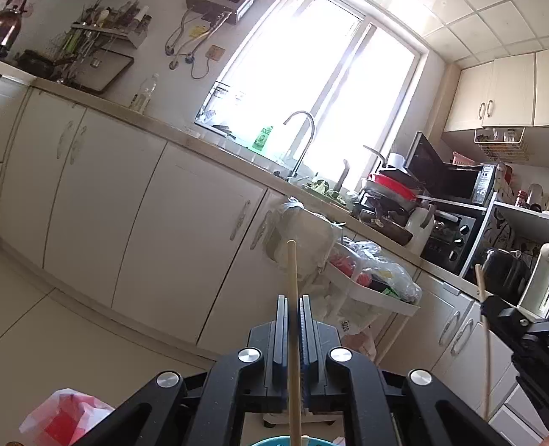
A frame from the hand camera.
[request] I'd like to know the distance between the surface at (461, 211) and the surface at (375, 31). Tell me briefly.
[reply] ~1416 mm
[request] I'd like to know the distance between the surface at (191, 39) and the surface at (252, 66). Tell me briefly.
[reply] ~403 mm
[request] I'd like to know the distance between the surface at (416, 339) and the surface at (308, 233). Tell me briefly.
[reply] ~637 mm
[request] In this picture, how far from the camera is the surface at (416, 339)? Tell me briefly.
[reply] That's 850 mm.
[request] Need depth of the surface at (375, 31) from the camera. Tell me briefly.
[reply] Close to 1427 mm.
